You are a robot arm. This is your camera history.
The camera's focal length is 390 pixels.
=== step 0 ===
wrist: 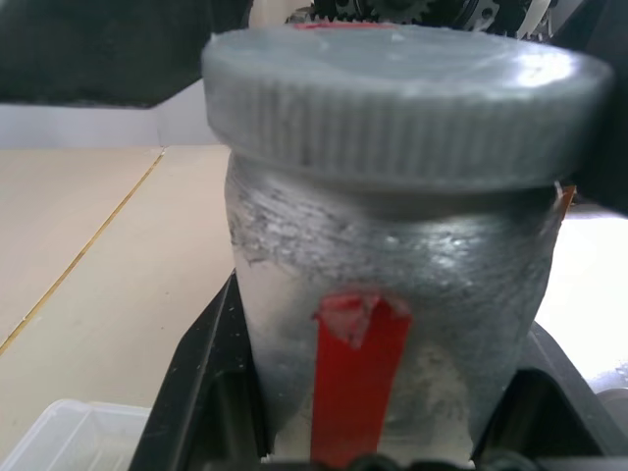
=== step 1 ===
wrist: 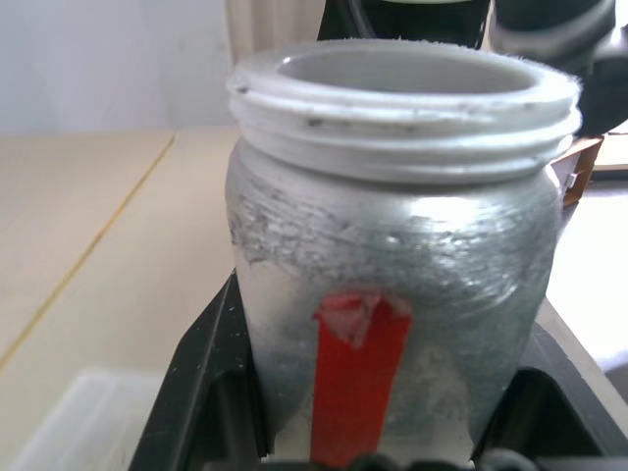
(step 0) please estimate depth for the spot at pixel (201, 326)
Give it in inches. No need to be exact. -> 3
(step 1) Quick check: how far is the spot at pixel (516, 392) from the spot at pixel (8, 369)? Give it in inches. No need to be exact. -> 11
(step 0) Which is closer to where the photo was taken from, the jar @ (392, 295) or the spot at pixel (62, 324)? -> jar @ (392, 295)
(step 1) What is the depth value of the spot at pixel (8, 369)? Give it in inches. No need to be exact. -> 9
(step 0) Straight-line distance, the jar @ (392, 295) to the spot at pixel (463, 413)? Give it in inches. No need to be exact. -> 1
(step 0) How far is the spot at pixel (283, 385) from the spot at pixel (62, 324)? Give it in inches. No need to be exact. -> 11
